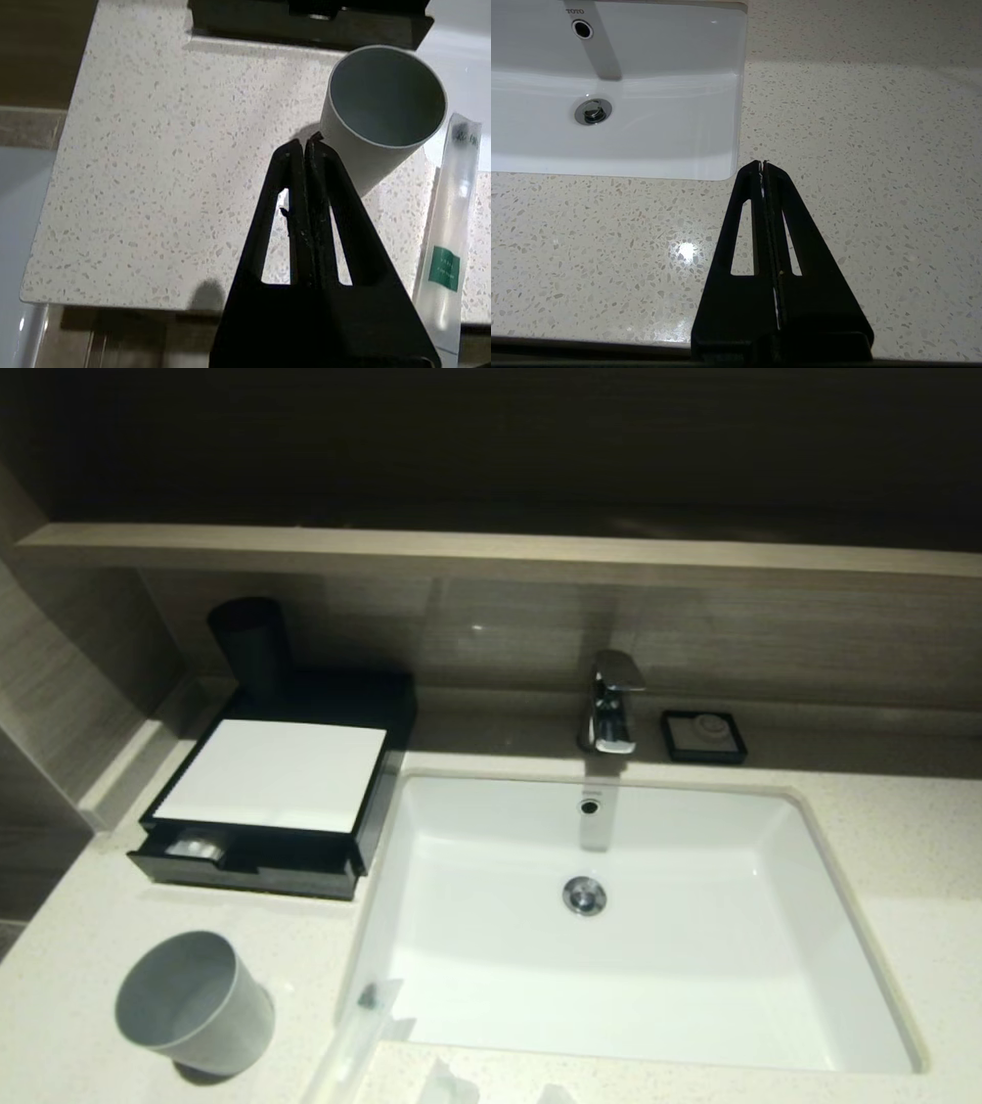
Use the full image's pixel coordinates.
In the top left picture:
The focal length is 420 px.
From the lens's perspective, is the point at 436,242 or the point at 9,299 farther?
the point at 9,299

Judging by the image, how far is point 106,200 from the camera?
1.142ft

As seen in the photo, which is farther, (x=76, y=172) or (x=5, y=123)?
(x=5, y=123)

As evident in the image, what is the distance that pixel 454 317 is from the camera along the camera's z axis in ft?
1.014

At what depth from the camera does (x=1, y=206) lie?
0.579 metres

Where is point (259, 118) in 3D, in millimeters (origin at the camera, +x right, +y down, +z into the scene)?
(13, -59, 378)

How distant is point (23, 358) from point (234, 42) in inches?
17.06

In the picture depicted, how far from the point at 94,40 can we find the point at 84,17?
0.395ft

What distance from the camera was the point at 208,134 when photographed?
1.216 feet

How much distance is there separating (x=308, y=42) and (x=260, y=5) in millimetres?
62

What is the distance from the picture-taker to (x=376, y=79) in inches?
11.88

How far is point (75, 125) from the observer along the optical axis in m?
0.372

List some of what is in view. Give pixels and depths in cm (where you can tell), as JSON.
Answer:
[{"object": "grey cup", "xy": [382, 111]}, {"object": "counter", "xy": [164, 182], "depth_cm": 35.4}, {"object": "long slim packet", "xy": [448, 241], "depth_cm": 32.5}]

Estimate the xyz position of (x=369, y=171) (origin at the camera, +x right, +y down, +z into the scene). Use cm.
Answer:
(8.5, -0.9, 28.6)

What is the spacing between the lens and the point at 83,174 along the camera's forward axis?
1.169ft

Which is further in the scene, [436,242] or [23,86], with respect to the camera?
[23,86]

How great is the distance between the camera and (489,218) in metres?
0.346

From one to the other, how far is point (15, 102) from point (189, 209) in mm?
472
